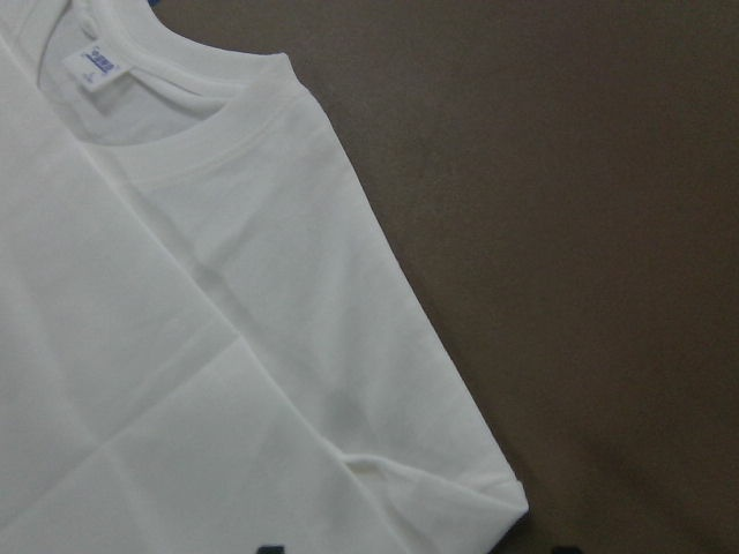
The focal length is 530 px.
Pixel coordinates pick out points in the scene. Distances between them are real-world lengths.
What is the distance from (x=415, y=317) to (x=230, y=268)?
0.078 meters

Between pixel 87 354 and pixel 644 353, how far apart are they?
20.5cm

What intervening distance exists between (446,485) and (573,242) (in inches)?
3.76

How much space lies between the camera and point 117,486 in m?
0.189

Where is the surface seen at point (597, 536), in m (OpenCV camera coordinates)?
(0.068, 0.078, 0.159)

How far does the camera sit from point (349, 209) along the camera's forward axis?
213 mm

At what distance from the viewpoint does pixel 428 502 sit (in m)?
0.169

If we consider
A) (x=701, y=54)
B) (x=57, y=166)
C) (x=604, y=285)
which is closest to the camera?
(x=604, y=285)

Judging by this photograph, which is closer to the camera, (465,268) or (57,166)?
(465,268)

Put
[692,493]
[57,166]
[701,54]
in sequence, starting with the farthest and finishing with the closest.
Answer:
1. [57,166]
2. [701,54]
3. [692,493]

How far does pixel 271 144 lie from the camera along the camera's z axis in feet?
0.757

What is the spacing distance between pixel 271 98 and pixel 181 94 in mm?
48

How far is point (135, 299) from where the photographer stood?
216 millimetres

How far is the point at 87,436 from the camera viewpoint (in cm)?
19.9

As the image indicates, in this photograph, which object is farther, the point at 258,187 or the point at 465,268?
the point at 258,187

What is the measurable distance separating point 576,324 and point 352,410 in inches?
3.23

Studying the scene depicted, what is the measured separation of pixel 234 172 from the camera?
23.0 cm

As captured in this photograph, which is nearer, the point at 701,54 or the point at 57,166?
the point at 701,54

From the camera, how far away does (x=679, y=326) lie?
17.6cm

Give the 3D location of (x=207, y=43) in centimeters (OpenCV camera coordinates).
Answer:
(-8.1, -11.6, 26.6)

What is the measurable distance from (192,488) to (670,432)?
0.158m

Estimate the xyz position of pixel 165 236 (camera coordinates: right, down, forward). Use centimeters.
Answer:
(-8.7, -1.7, 22.5)

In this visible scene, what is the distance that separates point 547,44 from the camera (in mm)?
226
